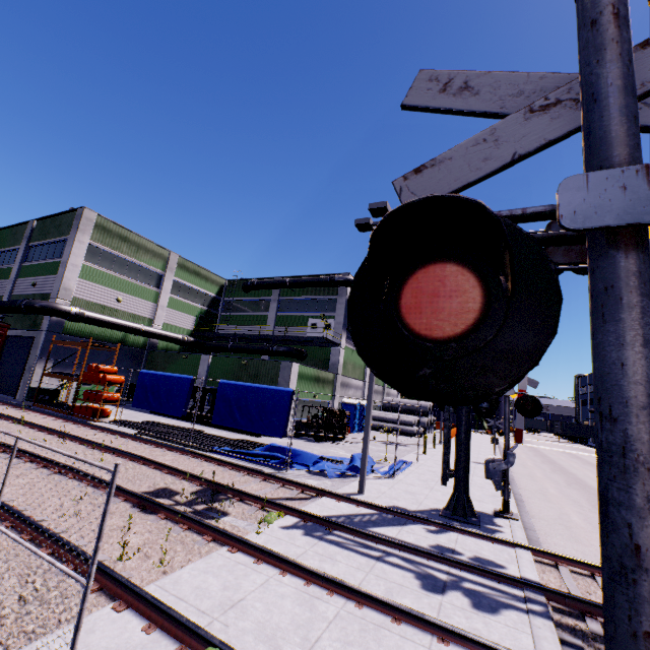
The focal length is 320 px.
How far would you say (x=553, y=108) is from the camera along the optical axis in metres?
1.58

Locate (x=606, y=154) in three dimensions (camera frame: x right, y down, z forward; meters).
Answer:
(1.10, -0.66, 1.27)

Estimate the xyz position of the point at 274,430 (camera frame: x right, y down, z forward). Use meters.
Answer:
(-2.02, 4.23, 13.09)

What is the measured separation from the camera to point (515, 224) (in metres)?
1.19

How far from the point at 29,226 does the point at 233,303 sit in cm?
1918

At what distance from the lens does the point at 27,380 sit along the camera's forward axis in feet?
75.1

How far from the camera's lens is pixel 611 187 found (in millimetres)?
1162

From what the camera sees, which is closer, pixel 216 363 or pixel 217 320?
pixel 216 363

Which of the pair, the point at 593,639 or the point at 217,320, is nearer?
the point at 593,639

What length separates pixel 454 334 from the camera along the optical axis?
1.18 metres

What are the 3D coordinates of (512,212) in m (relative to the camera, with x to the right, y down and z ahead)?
(0.76, -0.45, 1.31)

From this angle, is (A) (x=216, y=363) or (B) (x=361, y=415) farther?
(B) (x=361, y=415)

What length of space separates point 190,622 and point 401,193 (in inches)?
204

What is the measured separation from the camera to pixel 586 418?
76.2 meters

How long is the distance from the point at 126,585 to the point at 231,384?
10.4m

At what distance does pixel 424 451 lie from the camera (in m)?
21.2

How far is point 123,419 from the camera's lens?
19.1 m

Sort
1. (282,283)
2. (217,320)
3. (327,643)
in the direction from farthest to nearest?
(217,320), (282,283), (327,643)

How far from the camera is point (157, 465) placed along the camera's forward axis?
10430mm

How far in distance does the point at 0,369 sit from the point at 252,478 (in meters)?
28.1

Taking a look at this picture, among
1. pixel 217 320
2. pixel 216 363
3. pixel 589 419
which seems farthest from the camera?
pixel 589 419

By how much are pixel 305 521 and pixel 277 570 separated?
2.26 m

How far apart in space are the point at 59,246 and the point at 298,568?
104 feet
